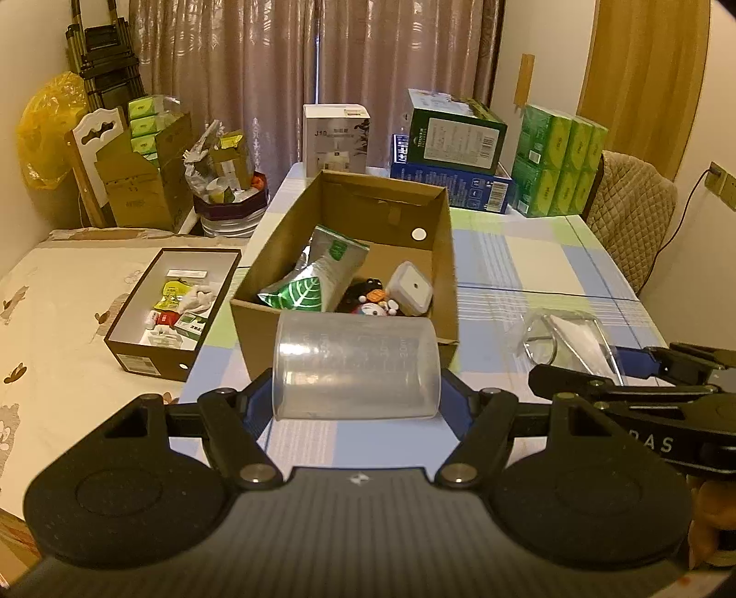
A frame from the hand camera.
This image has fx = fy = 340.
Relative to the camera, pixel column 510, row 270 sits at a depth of 58.9 centimeters.
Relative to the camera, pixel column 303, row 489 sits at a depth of 5.5 centimeters.
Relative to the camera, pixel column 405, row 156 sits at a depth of 72.0 centimeters.
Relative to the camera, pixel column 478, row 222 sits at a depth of 70.4 centimeters.
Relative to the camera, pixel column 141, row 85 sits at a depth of 136.9 centimeters.
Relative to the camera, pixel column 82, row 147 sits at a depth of 90.0 centimeters.
